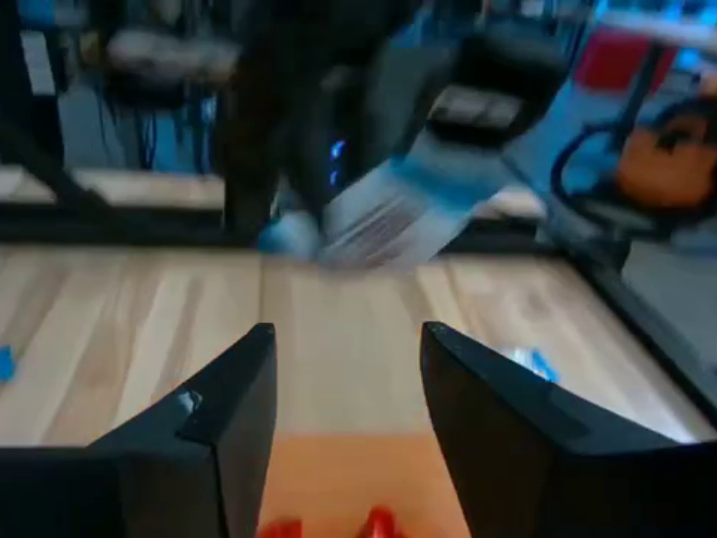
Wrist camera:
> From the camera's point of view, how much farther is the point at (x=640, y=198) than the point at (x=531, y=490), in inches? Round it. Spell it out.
one hundred three inches
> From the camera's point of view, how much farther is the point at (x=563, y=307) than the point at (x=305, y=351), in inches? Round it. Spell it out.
four inches
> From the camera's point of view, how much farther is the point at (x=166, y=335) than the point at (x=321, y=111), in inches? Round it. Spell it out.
nine inches
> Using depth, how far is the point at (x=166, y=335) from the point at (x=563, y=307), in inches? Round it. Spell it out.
fifteen inches
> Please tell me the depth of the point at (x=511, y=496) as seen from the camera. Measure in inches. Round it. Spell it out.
three inches
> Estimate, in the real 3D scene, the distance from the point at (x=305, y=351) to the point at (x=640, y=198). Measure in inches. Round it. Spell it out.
one hundred nine inches
